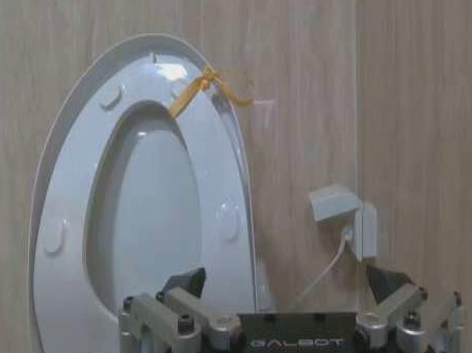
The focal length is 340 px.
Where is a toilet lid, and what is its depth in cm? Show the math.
Location: (142, 202)
Edge pixels: (32, 213), (248, 196)
Apparent size = √((248 − 32)² + (213 − 196)²) = 217 px
Physical size ≈ 36.4 cm
Depth = focal length × physical size / apparent size = 340 × 36.4 / 217 = 57.0 cm
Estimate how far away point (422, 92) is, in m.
0.587
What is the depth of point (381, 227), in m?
0.790
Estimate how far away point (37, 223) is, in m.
0.562
